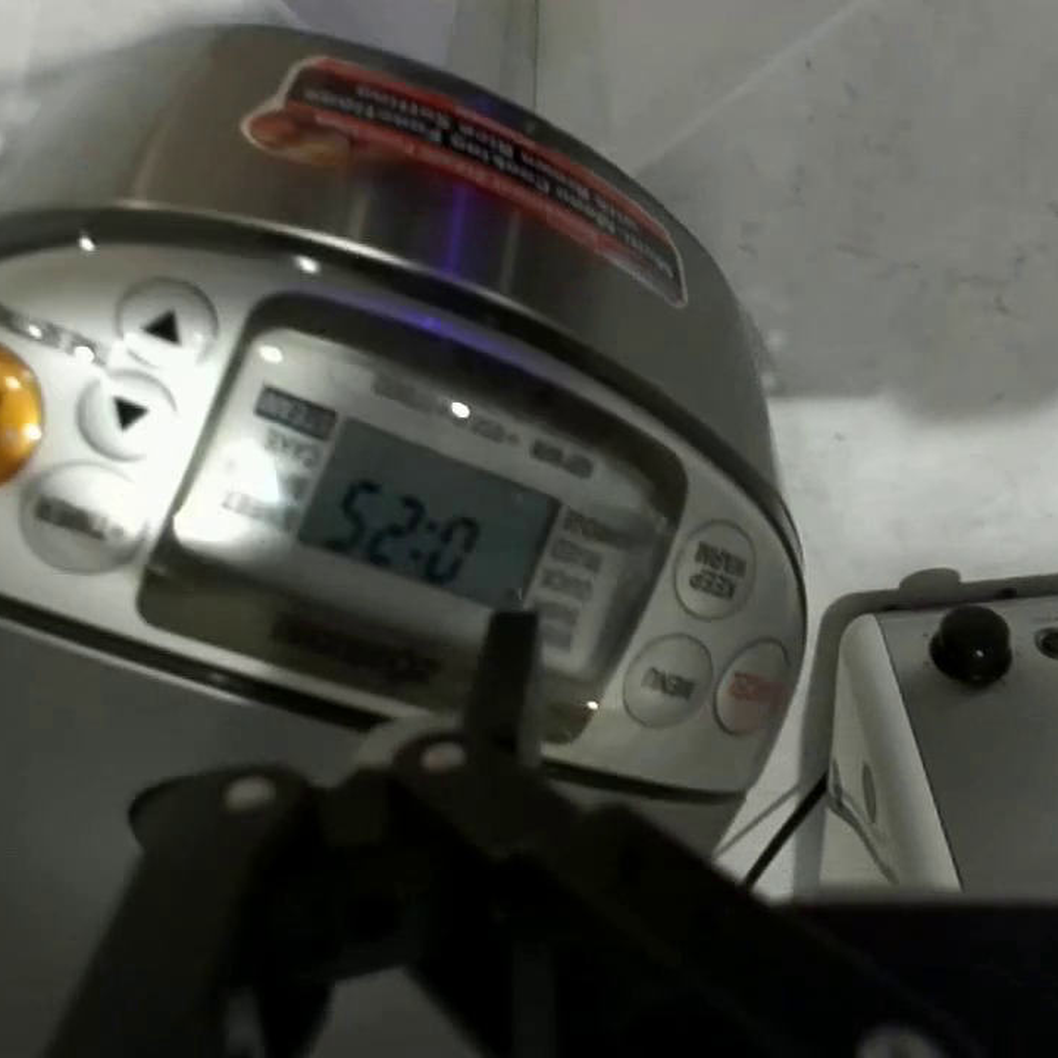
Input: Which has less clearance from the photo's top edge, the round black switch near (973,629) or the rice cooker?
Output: the rice cooker
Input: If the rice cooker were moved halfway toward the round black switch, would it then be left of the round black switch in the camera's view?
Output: yes
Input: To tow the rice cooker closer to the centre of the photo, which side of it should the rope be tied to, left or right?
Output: right
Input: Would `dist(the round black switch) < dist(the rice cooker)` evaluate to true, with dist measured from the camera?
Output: no
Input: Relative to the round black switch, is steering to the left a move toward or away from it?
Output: away from
